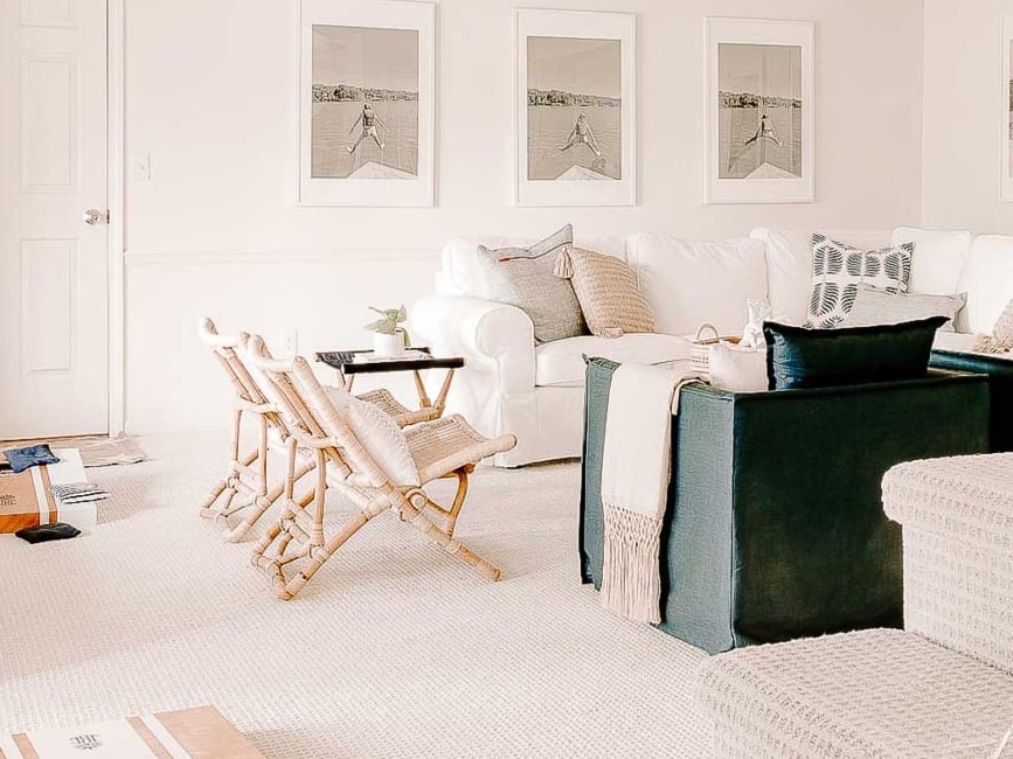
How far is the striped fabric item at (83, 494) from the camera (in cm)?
508.2
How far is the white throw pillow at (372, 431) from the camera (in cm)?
396.3
